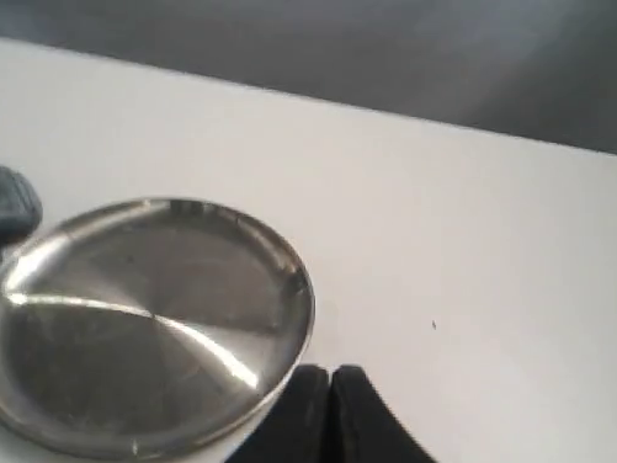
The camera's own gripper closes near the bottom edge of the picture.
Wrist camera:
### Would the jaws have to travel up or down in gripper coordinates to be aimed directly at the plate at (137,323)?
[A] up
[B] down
[B]

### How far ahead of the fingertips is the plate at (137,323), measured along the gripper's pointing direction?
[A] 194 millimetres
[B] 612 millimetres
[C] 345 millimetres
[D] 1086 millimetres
[C]

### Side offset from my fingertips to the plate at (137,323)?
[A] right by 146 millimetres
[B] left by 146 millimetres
[B]

